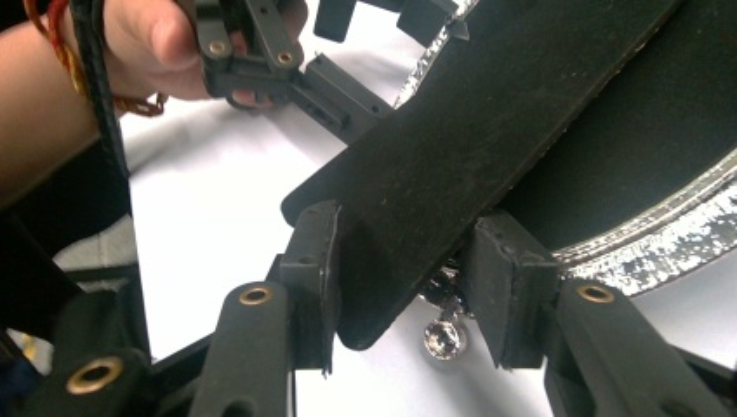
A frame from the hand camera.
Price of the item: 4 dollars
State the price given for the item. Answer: 4 dollars
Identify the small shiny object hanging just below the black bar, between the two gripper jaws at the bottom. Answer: It is a round, clear, gem-like ornament in a silvery setting.
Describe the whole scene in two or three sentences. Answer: Dark gripper jaws in the foreground are around a flat black bar on the back of an object with a silvery, glittery rim. A hand wearing a red and yellow string bracelet holds another dark gripper at the upper left. Everything is set over a white surface.
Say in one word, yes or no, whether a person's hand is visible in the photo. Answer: Yes
what's the real distance point (266,35) to the small shiny stud seen at (444,339) Answer: 12.9 centimeters.
I'd like to know the distance between point (84,339) and point (169,291). Answer: 16.6 centimeters.
